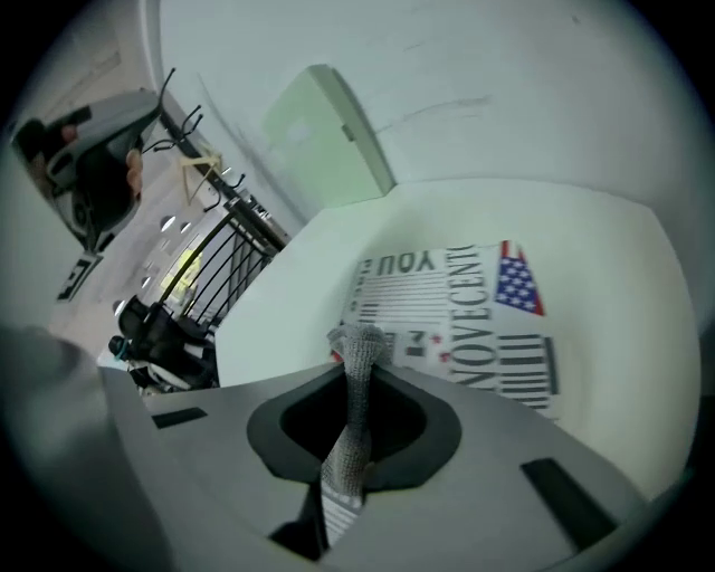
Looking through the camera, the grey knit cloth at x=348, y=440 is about 3.3 inches away.
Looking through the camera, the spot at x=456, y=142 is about 8.8 inches away.
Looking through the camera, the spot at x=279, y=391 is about 2.6 inches away.
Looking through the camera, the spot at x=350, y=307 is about 6.6 inches away.
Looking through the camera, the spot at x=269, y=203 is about 38.2 inches away.
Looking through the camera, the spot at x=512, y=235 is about 6.2 inches away.
